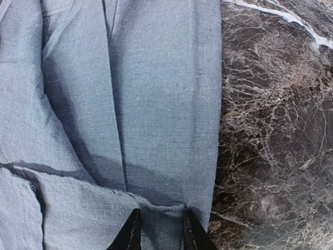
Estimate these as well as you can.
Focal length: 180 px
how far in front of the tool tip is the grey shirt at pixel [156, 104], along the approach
1.4 in
